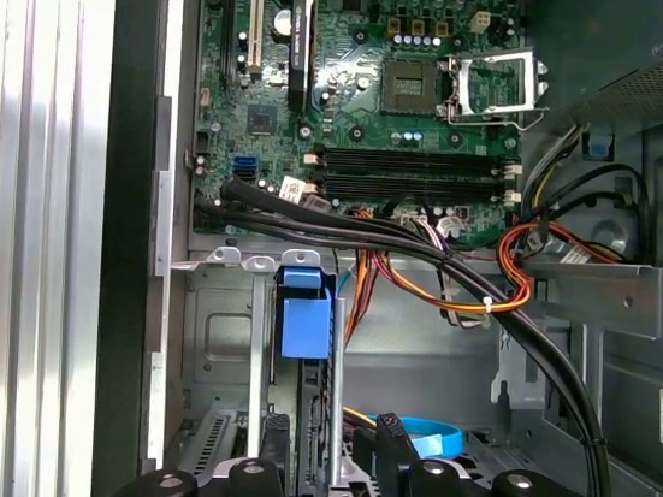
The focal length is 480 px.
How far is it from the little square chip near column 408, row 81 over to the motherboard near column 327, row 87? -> 6.1cm.
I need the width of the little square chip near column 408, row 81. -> 3.9cm.
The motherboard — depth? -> 35.6cm.
